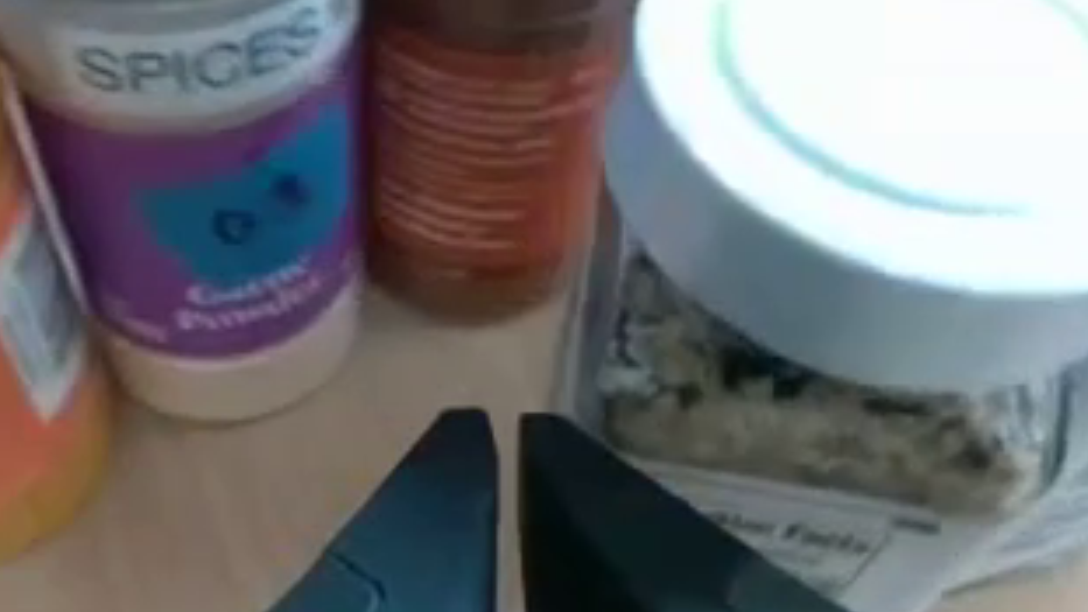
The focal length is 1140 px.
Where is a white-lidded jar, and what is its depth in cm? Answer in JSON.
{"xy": [921, 131], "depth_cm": 8.2}
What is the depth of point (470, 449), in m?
0.095
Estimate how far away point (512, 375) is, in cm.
19.3
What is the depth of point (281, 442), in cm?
18.5
